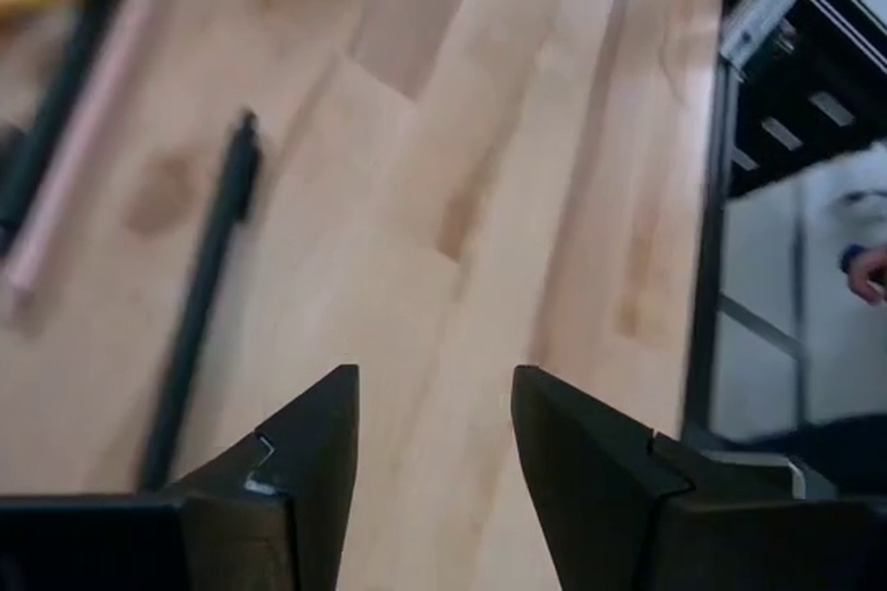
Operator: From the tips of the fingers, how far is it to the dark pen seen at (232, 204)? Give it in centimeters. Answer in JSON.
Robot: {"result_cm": 11.7}
